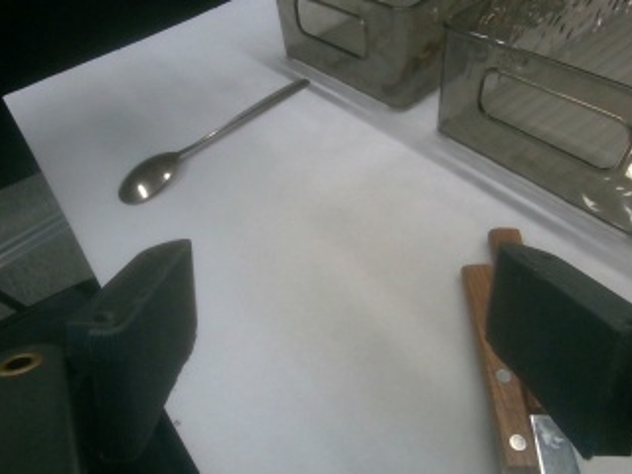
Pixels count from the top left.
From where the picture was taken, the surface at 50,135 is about 0.364 m away.
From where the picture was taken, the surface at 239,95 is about 0.368 m away.
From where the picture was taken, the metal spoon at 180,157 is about 0.320 m away.
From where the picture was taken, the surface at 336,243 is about 0.253 m away.
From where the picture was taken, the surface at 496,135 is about 0.263 m away.
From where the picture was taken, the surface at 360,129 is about 0.319 m away.
